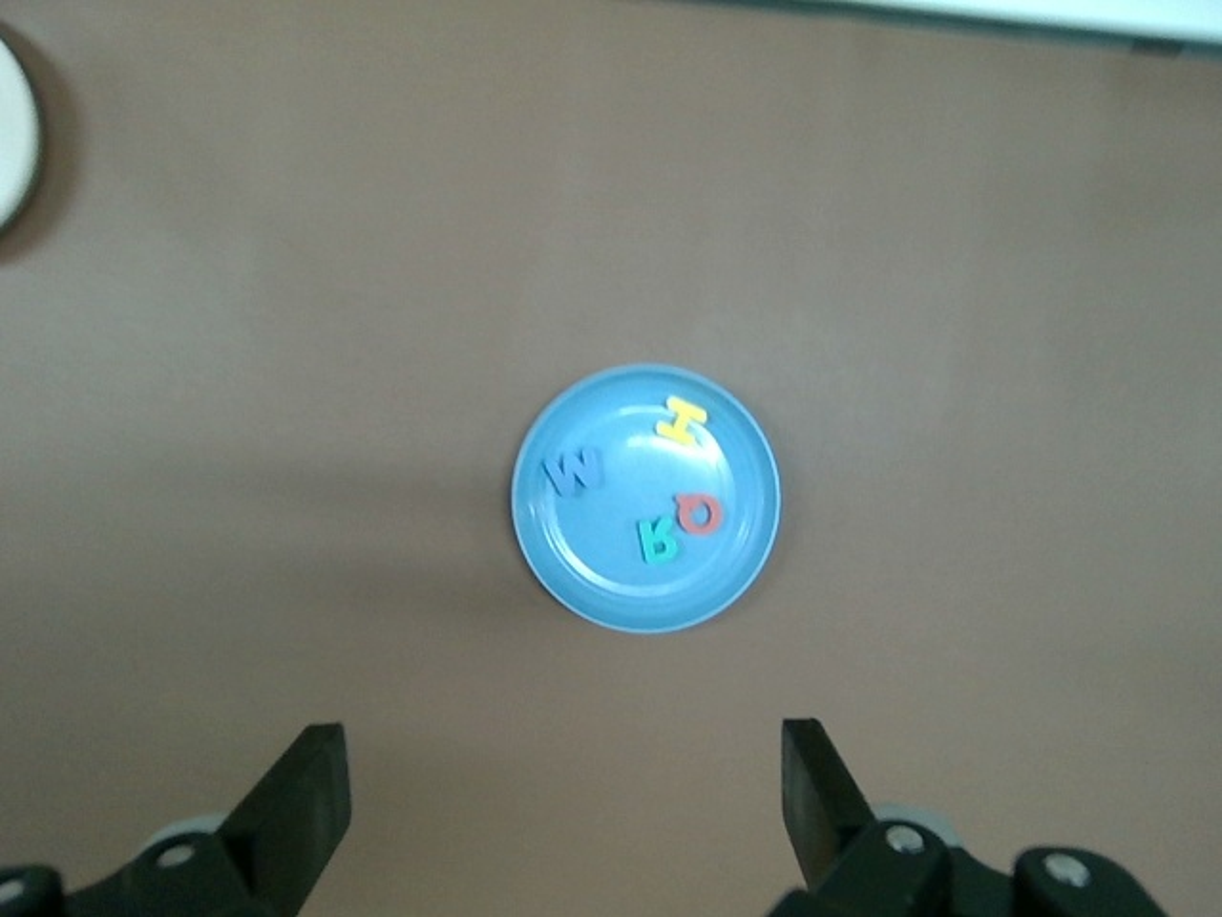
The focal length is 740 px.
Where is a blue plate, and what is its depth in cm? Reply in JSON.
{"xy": [646, 482], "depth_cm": 56.3}
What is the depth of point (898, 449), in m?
0.563
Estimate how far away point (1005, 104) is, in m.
0.551
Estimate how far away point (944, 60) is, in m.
0.550
